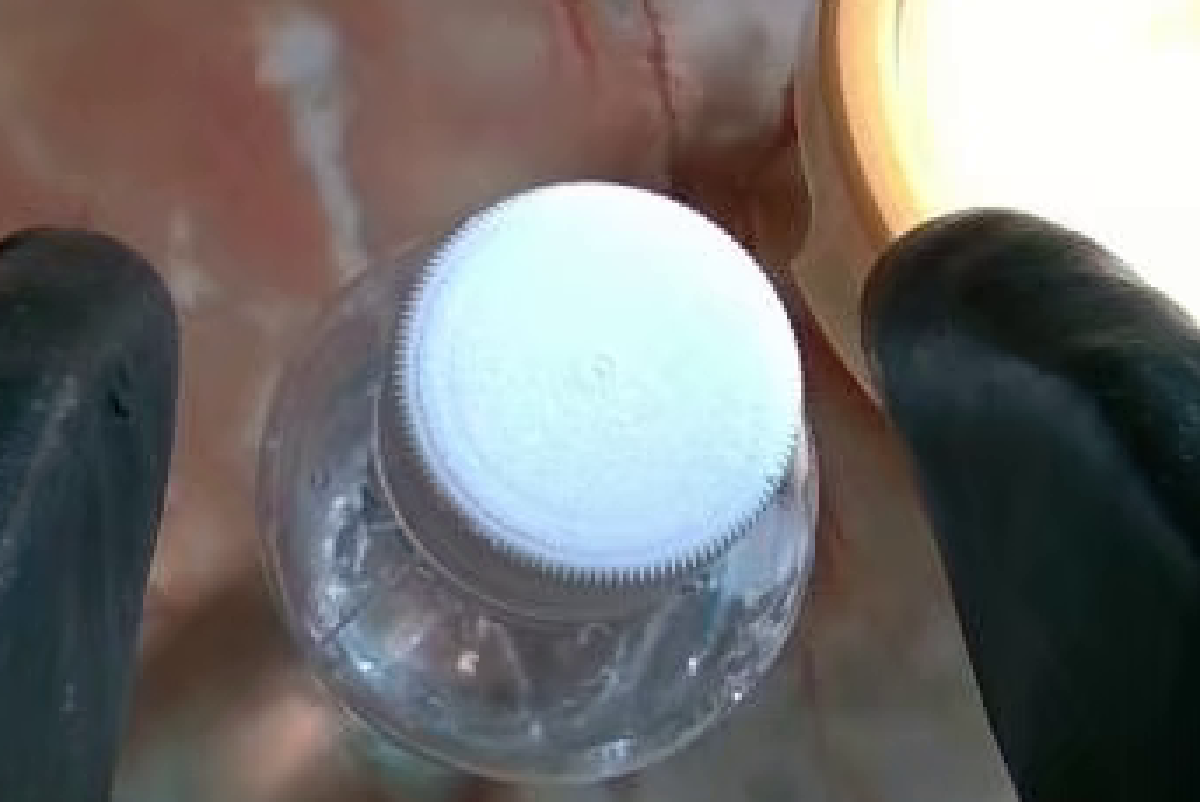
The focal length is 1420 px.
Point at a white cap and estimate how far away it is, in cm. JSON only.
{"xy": [589, 422], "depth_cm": 9.7}
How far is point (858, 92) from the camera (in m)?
0.194
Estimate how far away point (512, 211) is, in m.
0.104
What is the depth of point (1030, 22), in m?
0.207
